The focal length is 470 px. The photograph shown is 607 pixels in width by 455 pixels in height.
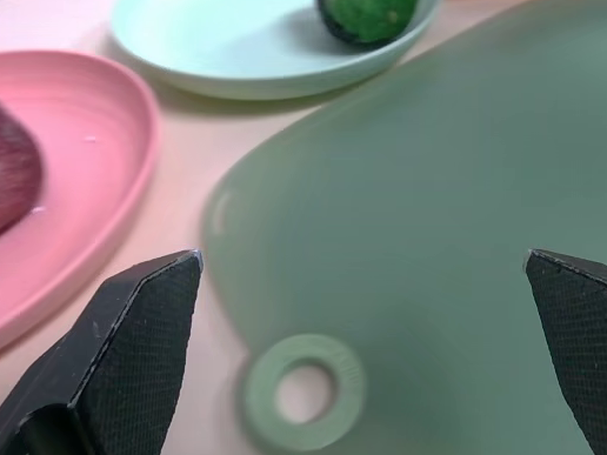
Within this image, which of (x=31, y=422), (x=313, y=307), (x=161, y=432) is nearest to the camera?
(x=31, y=422)

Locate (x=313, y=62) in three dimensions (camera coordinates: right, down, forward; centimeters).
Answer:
(0.6, -9.3, 26.1)

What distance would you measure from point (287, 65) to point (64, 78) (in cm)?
12.0

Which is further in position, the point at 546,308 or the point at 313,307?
the point at 313,307

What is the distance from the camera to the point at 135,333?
71 millimetres

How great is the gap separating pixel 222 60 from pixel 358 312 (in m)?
0.19

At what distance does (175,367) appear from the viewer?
0.278 ft

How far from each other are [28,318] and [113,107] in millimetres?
123

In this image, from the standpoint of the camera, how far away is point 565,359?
0.09 m

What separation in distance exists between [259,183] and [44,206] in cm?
9.4

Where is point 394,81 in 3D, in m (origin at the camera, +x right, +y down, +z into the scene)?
(0.048, -0.076, 0.239)

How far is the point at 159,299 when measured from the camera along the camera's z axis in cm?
8.0

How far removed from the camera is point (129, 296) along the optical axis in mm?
73

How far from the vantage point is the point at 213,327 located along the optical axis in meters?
0.16

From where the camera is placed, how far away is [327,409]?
13.4 centimetres

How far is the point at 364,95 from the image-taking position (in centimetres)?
23.5

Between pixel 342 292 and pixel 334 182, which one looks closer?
pixel 342 292

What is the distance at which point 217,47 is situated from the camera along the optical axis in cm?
28.6

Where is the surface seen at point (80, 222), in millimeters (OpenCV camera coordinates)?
(-91, -2, 192)

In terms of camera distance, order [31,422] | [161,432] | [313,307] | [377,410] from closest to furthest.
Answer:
[31,422] → [161,432] → [377,410] → [313,307]

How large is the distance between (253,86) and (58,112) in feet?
0.35

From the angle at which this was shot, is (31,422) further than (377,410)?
No

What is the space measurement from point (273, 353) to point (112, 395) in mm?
87
